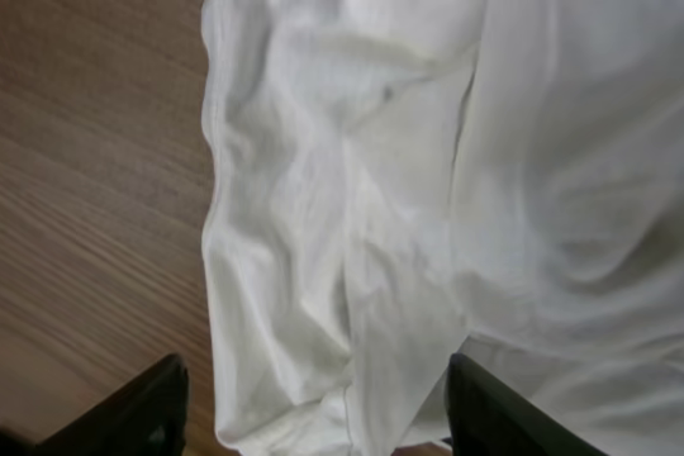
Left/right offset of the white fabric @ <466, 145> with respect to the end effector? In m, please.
Probably 0.054 meters to the right.
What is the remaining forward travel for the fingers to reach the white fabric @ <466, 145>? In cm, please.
7.5 centimeters in the pointing direction.
